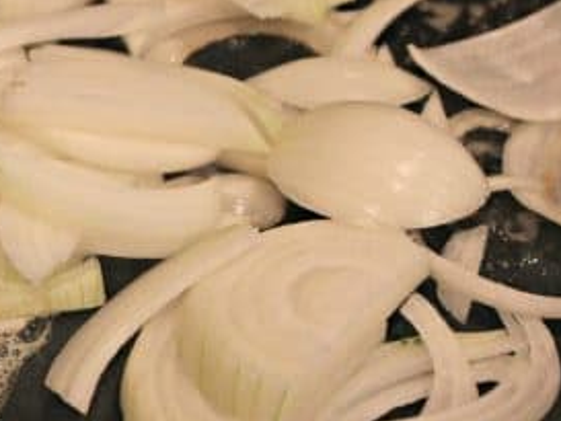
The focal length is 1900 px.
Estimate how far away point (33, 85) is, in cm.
43.1
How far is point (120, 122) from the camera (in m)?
0.430
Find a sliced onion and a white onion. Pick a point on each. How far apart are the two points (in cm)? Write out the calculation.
Sliced onion: pixel (124, 101), depth ≈ 43.2 cm
White onion: pixel (294, 319), depth ≈ 40.1 cm
Difference across the image ≈ 5.8 cm
Depth difference = 43.2 − 40.1 = 3.1 cm
Straight-line distance = √(difference across the image² + depth difference²) = √(5.8² + 3.1²) = 6.6 cm
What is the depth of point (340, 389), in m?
0.407
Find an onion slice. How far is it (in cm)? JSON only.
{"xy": [539, 300], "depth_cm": 41.6}
